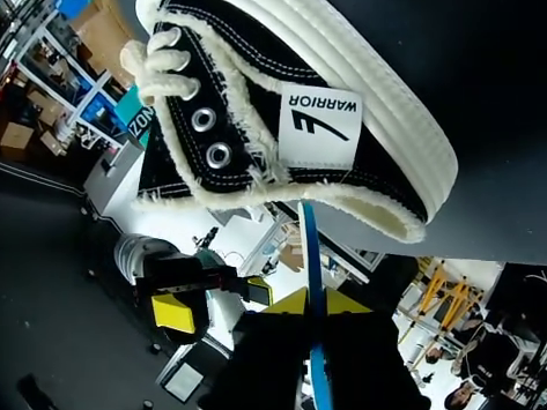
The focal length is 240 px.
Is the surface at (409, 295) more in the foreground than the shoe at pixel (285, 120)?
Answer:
no
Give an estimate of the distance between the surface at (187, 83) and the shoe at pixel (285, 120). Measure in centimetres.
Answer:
approximately 5.0 centimetres
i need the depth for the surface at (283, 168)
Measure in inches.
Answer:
approximately 4.0 inches
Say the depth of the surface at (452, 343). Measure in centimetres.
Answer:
approximately 217.3 centimetres
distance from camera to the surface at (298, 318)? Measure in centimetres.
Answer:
approximately 7.9 centimetres
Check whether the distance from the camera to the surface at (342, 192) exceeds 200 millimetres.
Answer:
no
